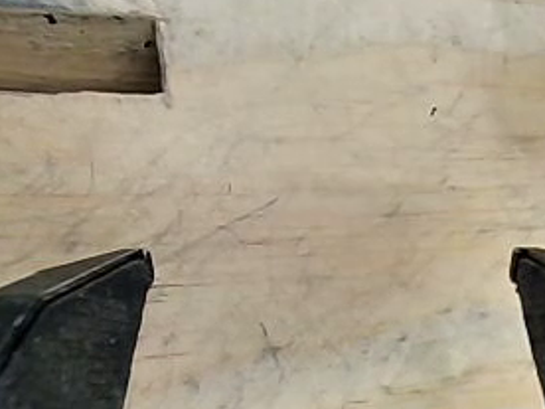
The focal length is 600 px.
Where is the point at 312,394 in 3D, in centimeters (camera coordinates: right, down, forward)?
(0.7, 3.4, 10.5)

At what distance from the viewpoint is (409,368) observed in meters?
0.11

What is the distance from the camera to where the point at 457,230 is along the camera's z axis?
0.379ft

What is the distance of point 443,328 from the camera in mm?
111

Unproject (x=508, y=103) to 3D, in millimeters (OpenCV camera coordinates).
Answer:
(50, -21, 123)

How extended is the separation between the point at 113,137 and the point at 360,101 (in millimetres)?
46

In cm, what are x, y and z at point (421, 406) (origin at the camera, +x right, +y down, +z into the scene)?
(2.8, 3.8, 10.8)

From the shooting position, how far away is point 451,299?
0.11 meters

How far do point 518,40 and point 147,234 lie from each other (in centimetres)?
8.7

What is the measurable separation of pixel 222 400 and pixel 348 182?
45 millimetres

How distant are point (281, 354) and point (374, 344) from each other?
0.057ft

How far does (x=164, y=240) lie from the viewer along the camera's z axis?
0.10 m

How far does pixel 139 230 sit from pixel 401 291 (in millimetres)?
49

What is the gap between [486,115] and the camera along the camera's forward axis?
12.1 cm

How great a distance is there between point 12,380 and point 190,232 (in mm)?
46

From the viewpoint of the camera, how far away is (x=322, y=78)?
116 mm

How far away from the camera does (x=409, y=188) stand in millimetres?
115

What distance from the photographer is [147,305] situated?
103mm
